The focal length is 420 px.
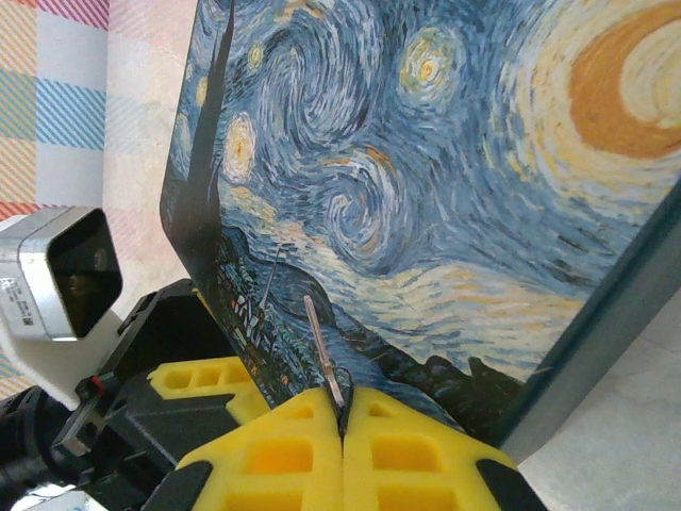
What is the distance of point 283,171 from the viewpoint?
119 millimetres

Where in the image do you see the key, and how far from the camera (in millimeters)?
(322, 351), 102 millimeters

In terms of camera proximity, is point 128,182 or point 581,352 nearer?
point 581,352

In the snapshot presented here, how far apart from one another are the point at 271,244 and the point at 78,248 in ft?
0.288

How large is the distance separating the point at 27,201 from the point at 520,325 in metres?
0.707

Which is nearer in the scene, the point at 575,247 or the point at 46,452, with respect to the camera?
the point at 575,247

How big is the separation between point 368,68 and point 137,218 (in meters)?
0.443

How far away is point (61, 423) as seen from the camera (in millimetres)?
180

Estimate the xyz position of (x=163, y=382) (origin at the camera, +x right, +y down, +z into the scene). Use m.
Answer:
(-0.063, 0.046, 0.153)

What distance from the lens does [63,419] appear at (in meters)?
0.180

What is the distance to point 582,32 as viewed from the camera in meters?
0.061

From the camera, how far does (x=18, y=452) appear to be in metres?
0.185

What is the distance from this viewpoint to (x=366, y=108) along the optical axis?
0.094 metres

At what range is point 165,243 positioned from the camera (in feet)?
1.332

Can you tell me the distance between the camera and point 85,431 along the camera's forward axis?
156 millimetres

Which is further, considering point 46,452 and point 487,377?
point 46,452

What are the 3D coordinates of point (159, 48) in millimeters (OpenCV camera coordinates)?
(-176, -208, 414)

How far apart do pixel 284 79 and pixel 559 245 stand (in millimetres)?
88
